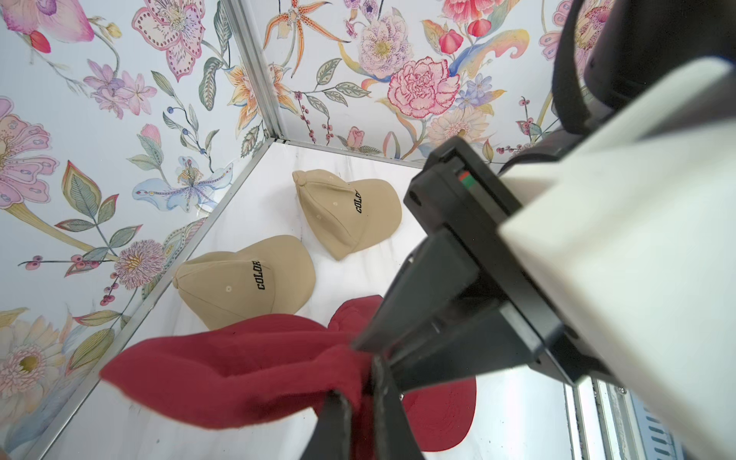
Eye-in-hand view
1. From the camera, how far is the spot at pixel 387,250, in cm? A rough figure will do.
54
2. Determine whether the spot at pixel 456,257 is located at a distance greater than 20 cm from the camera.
nope
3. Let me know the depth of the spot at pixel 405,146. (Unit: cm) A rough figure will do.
72
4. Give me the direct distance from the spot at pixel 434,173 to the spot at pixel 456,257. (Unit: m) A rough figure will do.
0.03
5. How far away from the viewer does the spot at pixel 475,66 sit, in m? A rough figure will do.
0.53
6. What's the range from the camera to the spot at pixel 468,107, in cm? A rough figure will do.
60
